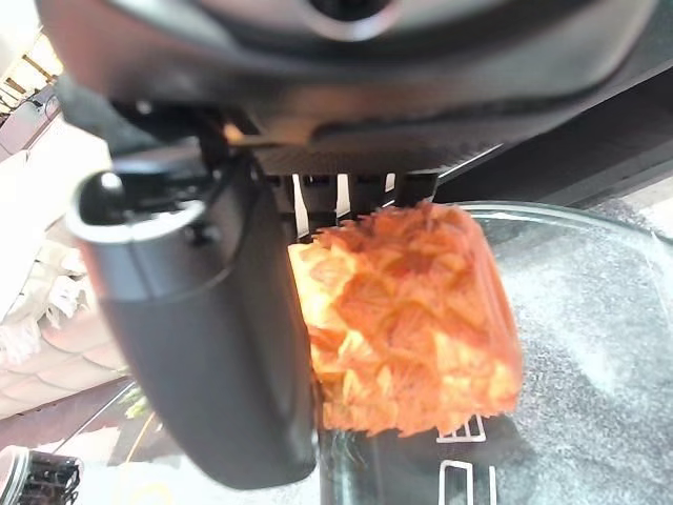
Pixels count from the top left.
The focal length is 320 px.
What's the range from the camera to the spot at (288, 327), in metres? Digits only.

0.067

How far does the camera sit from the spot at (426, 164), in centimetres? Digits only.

7.7

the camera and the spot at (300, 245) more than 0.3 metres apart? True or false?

false

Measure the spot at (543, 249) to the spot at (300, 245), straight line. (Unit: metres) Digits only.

0.130

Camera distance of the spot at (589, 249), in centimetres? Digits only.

15.4

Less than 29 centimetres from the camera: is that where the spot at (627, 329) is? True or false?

true

